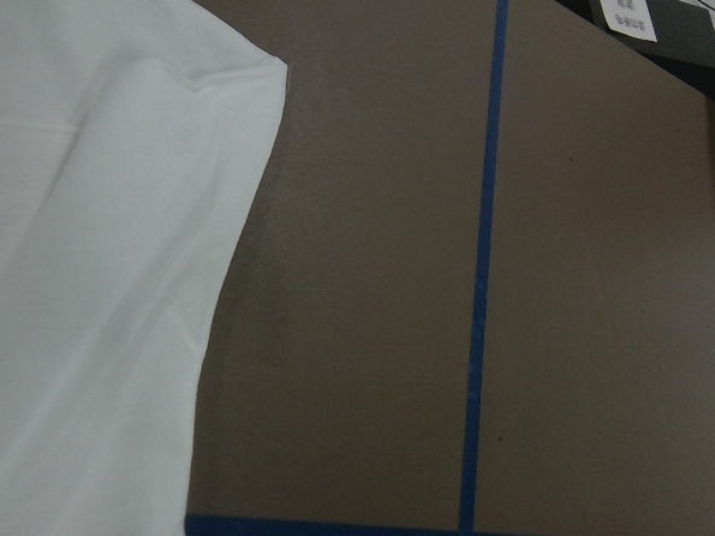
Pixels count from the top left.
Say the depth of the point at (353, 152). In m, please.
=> ~0.322 meters.
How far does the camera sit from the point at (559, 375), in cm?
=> ~36.0 centimeters.
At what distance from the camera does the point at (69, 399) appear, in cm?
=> ~22.8 centimeters.
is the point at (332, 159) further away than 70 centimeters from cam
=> No.
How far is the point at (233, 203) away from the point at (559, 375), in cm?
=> ~23.3 centimeters.
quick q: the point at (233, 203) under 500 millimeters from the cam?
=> Yes.
